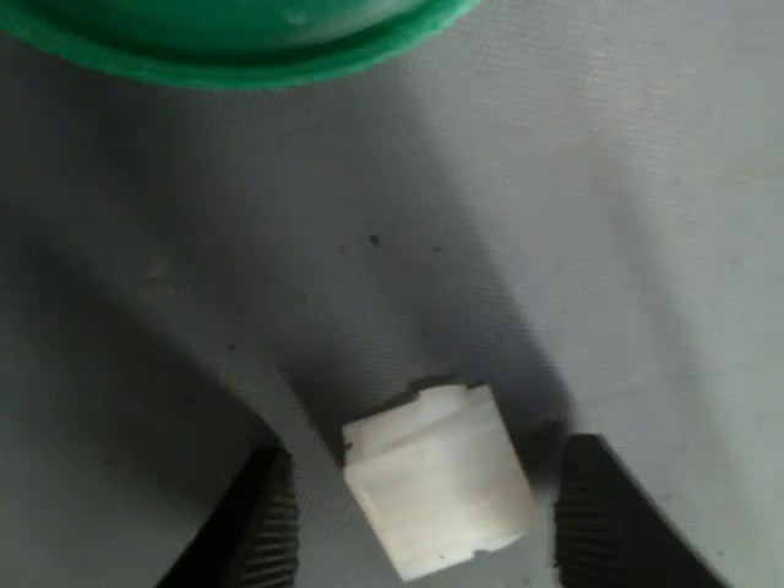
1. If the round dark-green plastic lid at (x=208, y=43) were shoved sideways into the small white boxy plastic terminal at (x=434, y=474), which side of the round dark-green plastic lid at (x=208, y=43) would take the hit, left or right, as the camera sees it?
Right.
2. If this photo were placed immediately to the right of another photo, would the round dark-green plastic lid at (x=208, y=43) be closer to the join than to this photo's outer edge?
Yes.
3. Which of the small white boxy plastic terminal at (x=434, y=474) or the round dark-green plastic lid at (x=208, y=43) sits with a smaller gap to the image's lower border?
The small white boxy plastic terminal.
